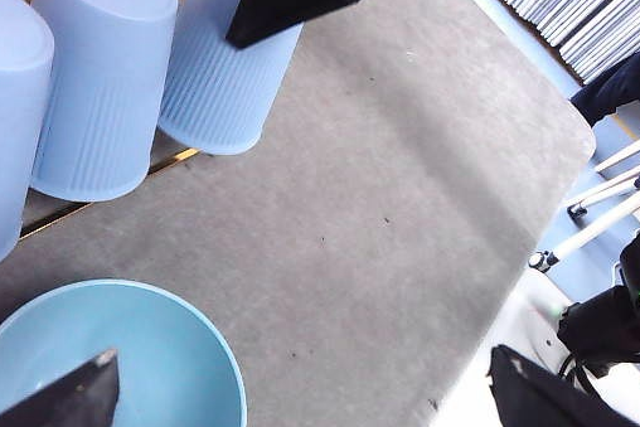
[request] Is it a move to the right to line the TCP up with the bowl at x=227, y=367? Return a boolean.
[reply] False
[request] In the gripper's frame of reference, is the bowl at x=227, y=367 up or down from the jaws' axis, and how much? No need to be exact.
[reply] In the tool frame, the vertical correction needed to align with the bowl at x=227, y=367 is 0.10 meters down.
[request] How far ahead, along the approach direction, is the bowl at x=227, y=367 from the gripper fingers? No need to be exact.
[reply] The axial distance from the jaws to the bowl at x=227, y=367 is 0.14 meters.
